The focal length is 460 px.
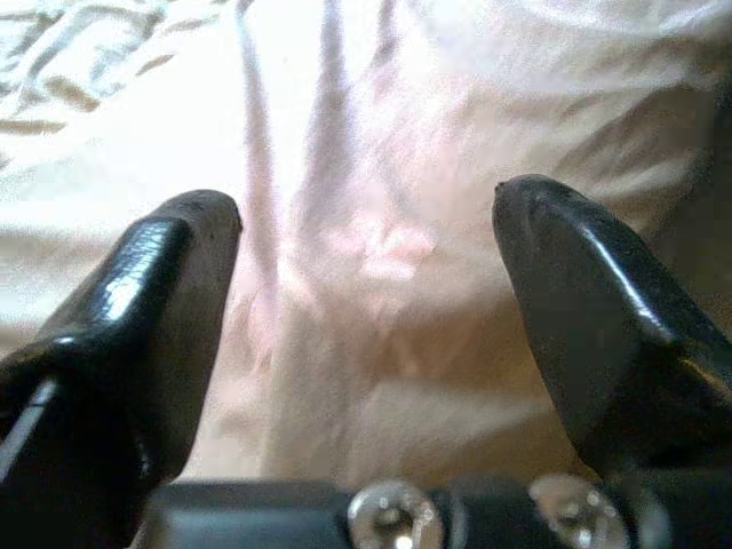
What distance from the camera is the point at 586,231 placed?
6.8 cm

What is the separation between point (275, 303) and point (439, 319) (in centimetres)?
6.6

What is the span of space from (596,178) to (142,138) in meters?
0.257

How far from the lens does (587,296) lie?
0.067 m

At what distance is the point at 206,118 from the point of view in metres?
0.281

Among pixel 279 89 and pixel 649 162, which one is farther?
pixel 279 89

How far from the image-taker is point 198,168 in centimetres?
25.4

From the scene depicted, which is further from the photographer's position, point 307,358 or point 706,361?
point 307,358

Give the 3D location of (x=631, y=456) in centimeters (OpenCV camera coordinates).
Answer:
(3.6, 2.5, 6.0)

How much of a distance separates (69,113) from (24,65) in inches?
4.77

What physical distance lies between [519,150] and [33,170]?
0.284m

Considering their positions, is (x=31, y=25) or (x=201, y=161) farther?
(x=31, y=25)

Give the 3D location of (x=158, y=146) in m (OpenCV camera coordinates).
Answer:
(-0.121, -0.074, 0.274)

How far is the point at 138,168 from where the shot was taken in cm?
26.4

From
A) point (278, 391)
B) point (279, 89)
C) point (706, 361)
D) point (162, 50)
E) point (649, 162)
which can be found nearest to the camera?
point (706, 361)

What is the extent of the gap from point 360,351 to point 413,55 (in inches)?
7.74

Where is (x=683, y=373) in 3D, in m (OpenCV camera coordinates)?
(0.039, 0.012, 0.054)

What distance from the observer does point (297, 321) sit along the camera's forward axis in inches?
6.58

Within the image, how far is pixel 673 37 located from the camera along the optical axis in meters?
0.255

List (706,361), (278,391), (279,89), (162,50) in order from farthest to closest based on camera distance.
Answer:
1. (162,50)
2. (279,89)
3. (278,391)
4. (706,361)

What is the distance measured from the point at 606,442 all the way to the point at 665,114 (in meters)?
0.237

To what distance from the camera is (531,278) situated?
0.275 feet

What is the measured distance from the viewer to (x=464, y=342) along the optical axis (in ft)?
0.573
